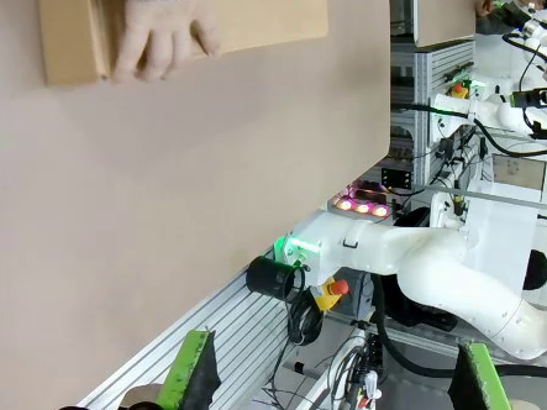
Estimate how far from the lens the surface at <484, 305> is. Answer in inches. I'd estimate 30.6 in.
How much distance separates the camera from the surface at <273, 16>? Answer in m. Around 0.477 m.
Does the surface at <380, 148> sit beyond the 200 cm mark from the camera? no
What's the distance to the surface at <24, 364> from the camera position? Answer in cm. About 39.4 cm from the camera.
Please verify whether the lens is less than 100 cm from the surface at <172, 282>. yes
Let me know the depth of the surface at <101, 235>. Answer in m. About 0.464 m.
